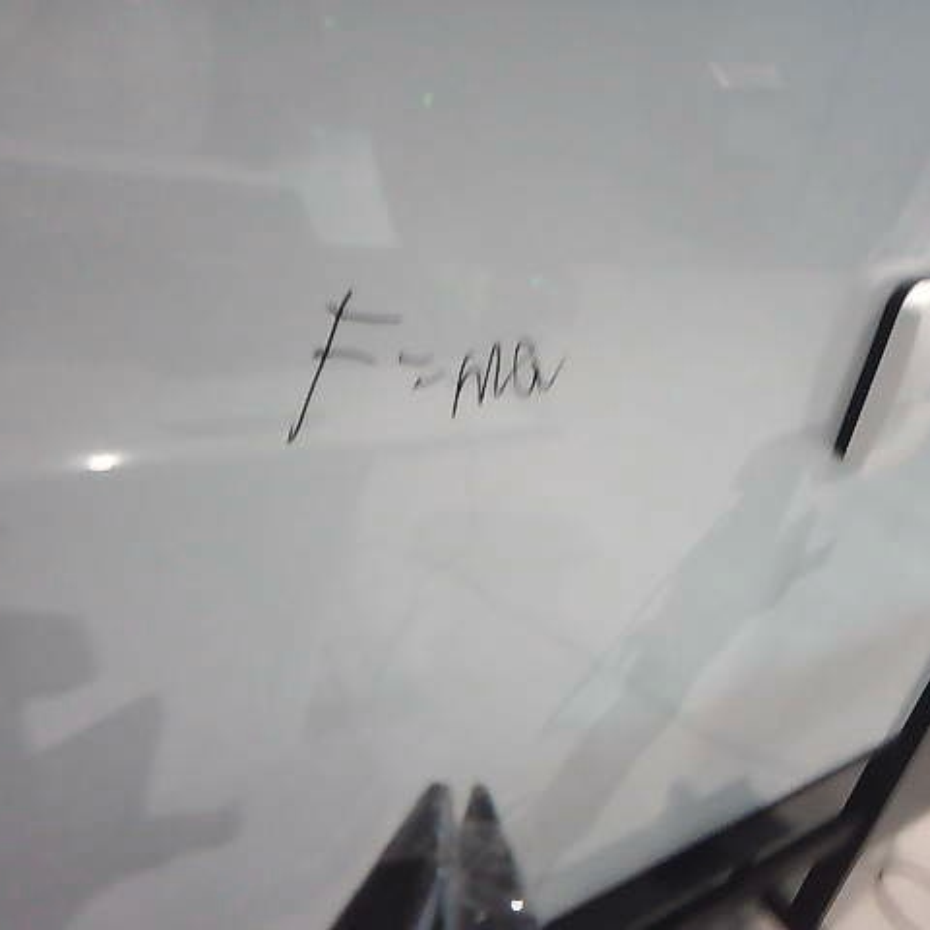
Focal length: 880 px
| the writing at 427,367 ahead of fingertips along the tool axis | 24.7 centimetres |
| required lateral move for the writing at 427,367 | Left |
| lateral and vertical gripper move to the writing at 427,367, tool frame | Left: 3.8 centimetres / down: 5.0 centimetres |
